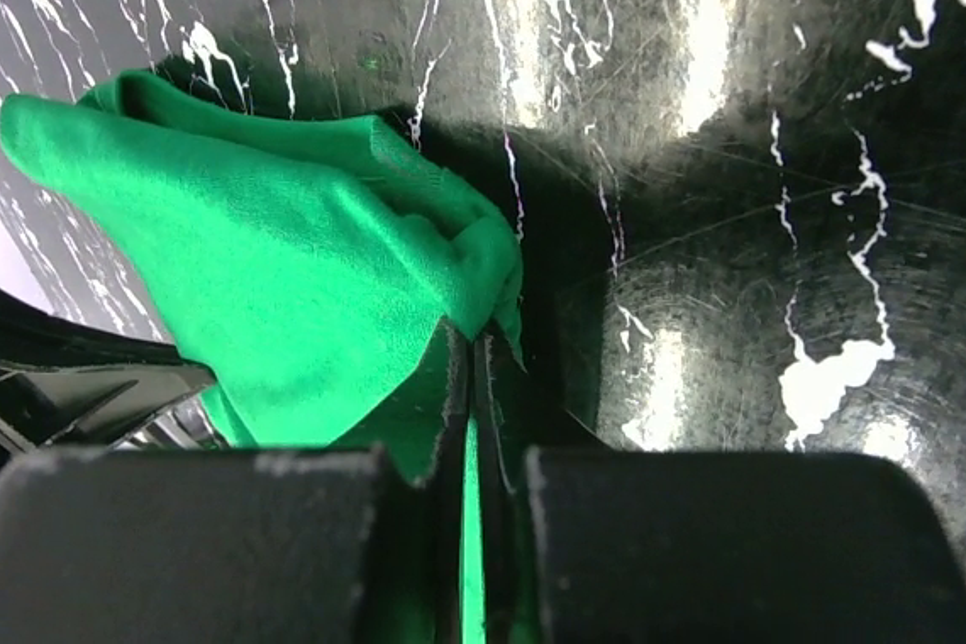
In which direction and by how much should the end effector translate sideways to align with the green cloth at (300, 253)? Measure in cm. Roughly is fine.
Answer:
Looks like 4 cm to the left.
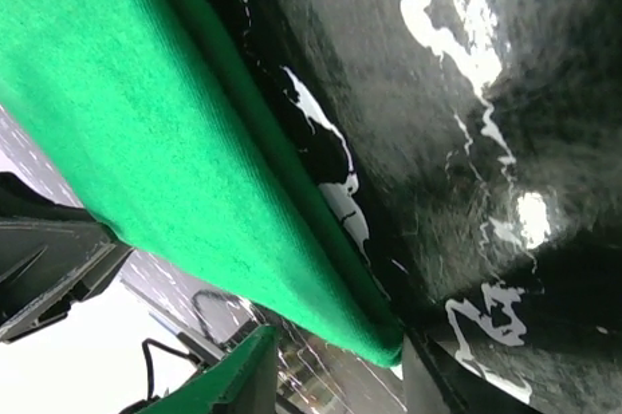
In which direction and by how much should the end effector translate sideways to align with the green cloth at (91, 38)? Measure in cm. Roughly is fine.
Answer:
Looks like 5 cm to the left.
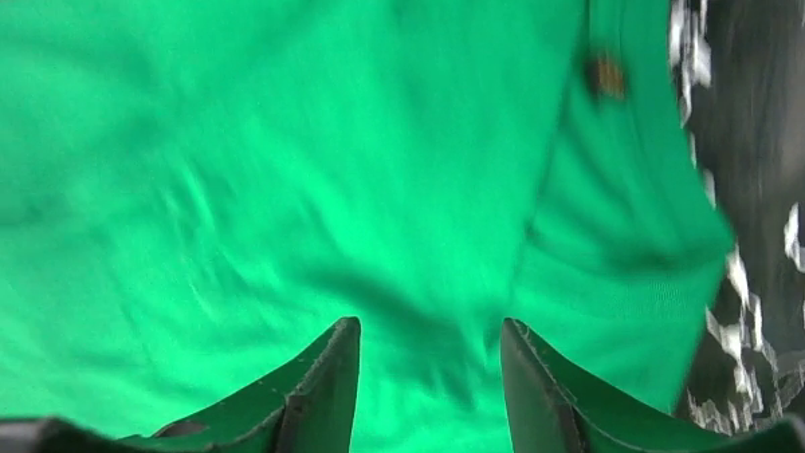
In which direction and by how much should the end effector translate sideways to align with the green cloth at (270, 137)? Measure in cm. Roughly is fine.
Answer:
Looks like 7 cm to the left.
